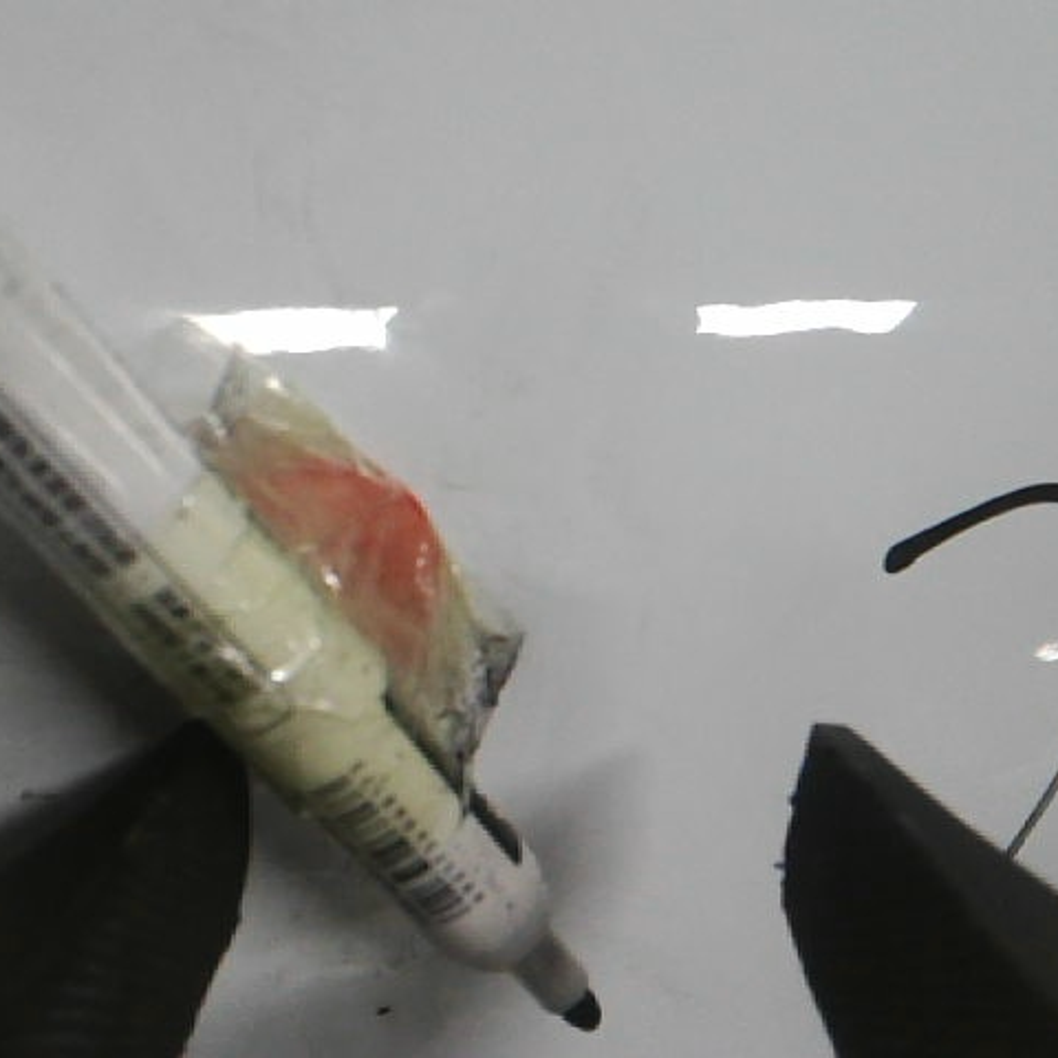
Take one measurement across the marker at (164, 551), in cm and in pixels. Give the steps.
Actual span ≈ 1.5 cm
Opposite edges: (96, 610), (233, 492)
Span in the image = sqrt((233 - 96)^2 + (610 - 492)^2) = 181 px
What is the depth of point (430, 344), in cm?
11.8
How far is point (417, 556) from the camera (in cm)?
11.3
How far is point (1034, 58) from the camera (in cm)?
14.3
